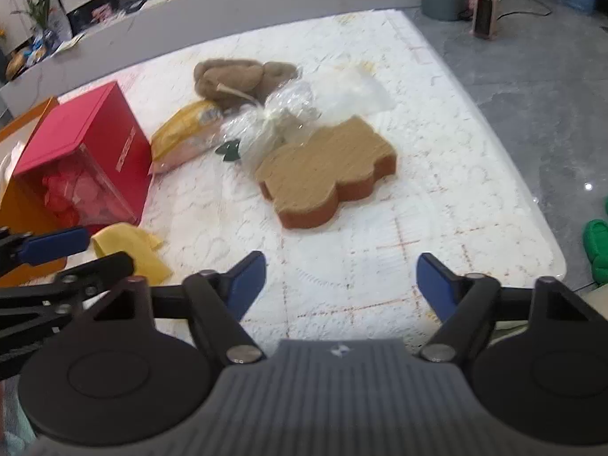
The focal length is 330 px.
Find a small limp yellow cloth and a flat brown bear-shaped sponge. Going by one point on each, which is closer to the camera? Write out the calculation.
Small limp yellow cloth: pixel (131, 246), depth ≈ 23.0 cm
Flat brown bear-shaped sponge: pixel (326, 173), depth ≈ 27.0 cm
Comparison: 23.0 < 27.0
Answer: small limp yellow cloth
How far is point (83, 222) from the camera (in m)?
0.272
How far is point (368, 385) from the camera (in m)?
0.047
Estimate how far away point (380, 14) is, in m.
0.572
